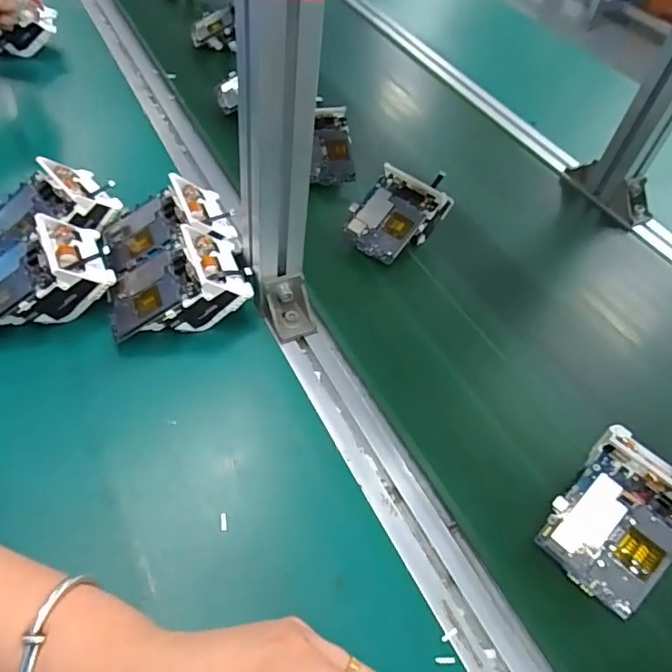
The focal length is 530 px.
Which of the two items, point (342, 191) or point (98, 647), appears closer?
point (98, 647)

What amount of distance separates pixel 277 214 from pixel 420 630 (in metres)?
0.31

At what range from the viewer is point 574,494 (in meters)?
0.36

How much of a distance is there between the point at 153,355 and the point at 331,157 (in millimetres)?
311

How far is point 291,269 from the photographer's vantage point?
44.8 cm

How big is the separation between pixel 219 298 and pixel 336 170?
0.804 ft

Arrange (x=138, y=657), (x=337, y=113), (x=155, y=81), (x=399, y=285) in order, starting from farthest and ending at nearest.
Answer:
(x=155, y=81), (x=337, y=113), (x=399, y=285), (x=138, y=657)

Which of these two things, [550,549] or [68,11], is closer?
[550,549]

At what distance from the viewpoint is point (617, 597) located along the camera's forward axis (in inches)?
13.14

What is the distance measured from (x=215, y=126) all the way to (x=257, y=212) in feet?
1.04

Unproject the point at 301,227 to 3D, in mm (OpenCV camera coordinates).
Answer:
(-29, -89, 430)

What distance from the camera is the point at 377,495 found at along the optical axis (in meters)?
0.38

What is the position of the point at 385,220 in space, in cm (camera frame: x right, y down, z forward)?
(5.0, -11.6, 52.9)

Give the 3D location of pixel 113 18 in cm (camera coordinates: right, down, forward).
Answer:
(-35.9, -51.3, 84.9)

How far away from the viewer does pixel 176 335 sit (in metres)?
0.45

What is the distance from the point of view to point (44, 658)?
0.22m

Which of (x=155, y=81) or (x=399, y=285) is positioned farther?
(x=155, y=81)

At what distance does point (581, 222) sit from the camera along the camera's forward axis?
63.0cm

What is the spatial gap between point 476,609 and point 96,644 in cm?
23.0

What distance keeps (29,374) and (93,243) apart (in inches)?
4.78

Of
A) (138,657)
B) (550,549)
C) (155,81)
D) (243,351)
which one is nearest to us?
(138,657)

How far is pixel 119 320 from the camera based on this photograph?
0.43 metres

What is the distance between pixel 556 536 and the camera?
35.4cm
